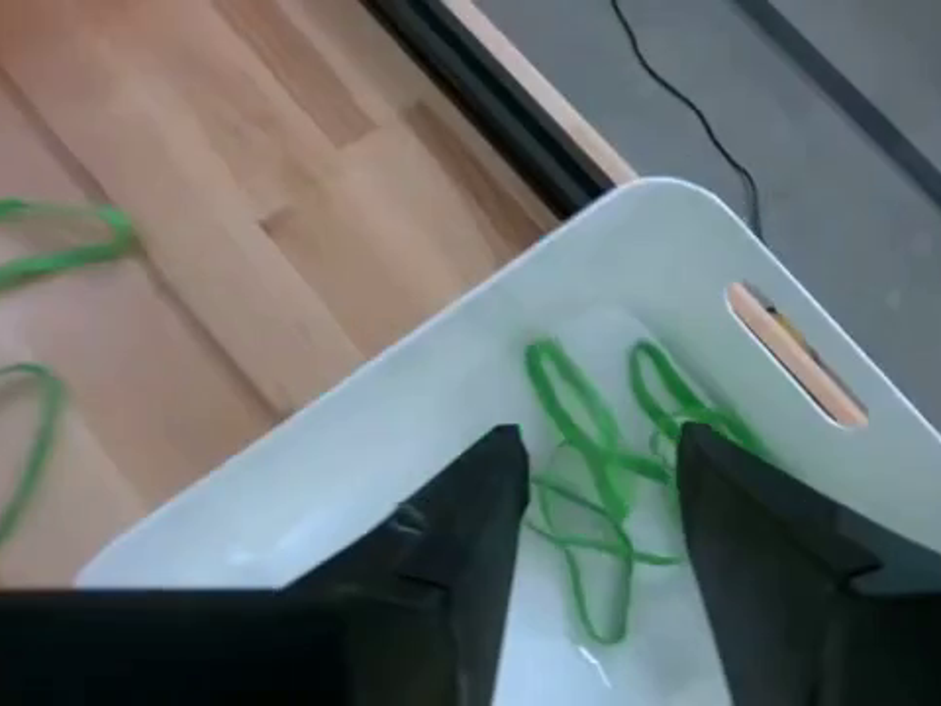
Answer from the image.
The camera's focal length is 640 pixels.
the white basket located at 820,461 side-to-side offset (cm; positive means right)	+7.8
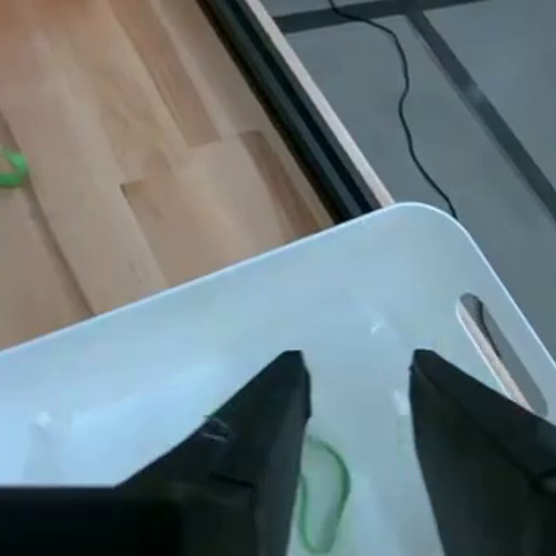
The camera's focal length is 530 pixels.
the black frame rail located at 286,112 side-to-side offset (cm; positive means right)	-2.9
